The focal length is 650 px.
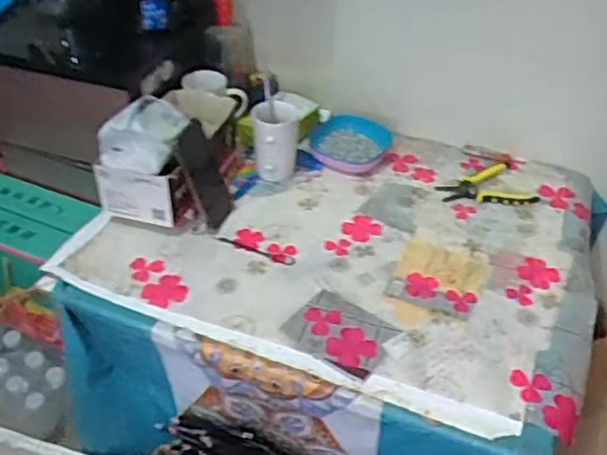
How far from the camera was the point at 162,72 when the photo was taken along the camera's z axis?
106.8cm

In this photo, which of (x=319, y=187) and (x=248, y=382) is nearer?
(x=248, y=382)

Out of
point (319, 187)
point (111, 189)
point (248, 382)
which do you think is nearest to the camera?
point (248, 382)

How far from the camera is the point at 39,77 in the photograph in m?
1.03

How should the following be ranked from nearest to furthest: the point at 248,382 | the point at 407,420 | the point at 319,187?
1. the point at 407,420
2. the point at 248,382
3. the point at 319,187

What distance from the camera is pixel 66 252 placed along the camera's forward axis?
0.92 metres

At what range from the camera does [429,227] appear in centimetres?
102.0

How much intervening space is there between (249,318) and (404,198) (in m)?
0.35

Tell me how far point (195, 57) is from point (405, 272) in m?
0.52

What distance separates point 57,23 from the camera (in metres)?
1.14

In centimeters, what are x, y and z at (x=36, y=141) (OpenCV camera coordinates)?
(-45.9, -14.8, 111.2)

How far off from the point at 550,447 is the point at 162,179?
1.973ft

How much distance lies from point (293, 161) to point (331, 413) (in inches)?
16.82

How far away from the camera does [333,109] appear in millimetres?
1246

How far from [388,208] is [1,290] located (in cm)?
69.9

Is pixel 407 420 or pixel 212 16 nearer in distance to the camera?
pixel 407 420

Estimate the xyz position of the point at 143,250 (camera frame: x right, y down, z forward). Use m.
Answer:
(-0.242, 0.035, 0.979)

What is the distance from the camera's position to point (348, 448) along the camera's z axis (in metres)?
0.87

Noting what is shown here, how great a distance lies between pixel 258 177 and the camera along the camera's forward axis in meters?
1.08

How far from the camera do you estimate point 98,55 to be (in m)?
1.01

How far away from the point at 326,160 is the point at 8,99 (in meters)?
0.55

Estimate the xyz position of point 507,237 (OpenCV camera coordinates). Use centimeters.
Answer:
(31.3, 1.5, 99.5)

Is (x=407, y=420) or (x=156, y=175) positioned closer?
(x=407, y=420)
